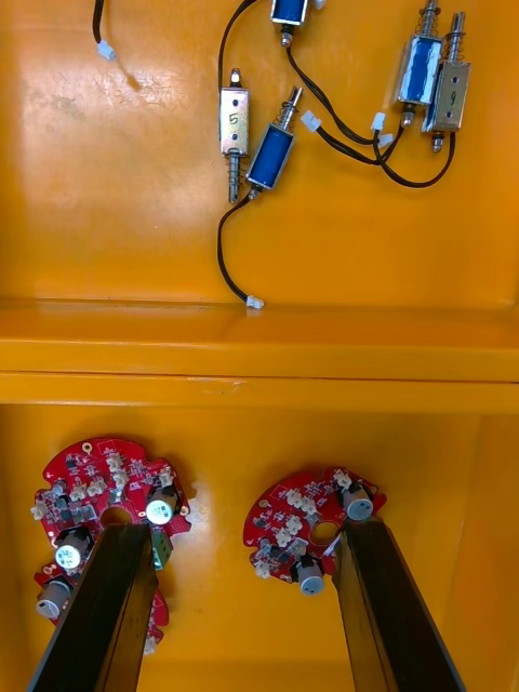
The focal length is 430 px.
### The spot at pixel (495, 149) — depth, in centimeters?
Maybe 22.3 cm.

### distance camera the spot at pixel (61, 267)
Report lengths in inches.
Roughly 9.2 in from the viewpoint.

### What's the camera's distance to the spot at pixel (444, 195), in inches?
The depth is 9.0 in.

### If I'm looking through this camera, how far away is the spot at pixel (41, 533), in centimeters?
The spot at pixel (41, 533) sits about 27.9 cm away.

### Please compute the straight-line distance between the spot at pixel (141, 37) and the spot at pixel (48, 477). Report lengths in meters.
That's roughly 0.248 m.

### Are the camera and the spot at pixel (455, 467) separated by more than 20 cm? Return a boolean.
true

